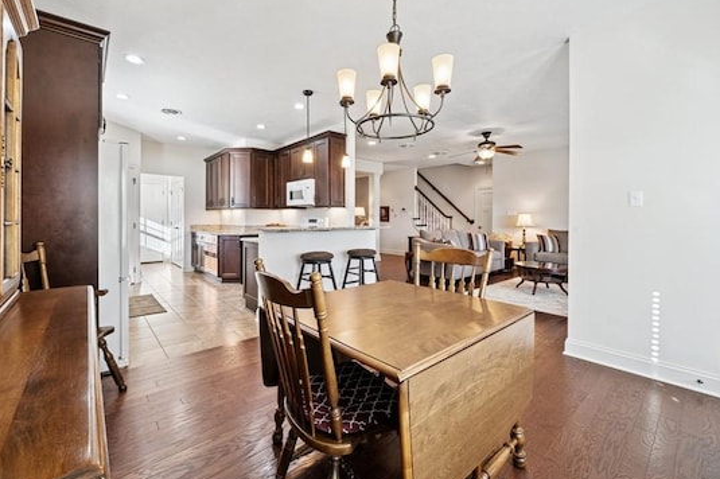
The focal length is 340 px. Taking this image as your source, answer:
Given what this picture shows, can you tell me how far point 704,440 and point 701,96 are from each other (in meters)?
2.08

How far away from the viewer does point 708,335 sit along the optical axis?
2394 millimetres

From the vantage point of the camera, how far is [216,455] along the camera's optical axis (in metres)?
1.63

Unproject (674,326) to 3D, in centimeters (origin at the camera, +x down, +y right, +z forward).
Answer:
(59, 216, 251)

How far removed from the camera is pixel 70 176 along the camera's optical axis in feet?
6.96

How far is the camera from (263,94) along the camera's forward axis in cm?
410

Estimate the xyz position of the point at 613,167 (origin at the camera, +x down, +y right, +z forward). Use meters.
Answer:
(-0.56, 1.92, 2.70)

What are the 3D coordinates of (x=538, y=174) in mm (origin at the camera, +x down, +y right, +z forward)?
(-1469, 3936, 7758)

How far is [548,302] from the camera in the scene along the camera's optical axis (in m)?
4.71

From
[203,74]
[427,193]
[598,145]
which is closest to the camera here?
[598,145]

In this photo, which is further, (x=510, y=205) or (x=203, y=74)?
(x=510, y=205)

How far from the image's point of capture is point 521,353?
1527 mm

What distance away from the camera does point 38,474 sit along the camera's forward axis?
0.44 metres

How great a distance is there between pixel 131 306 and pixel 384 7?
4282 mm

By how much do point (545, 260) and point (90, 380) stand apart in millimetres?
6656

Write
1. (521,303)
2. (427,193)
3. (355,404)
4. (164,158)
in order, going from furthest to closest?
(427,193) > (164,158) > (521,303) > (355,404)

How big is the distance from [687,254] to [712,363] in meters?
0.71

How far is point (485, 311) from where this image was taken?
5.16 ft

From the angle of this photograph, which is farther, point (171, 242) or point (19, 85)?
point (171, 242)

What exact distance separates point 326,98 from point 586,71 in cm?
272

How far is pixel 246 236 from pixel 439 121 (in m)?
3.70

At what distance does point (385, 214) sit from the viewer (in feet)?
35.0

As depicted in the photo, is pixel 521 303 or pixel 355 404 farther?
pixel 521 303
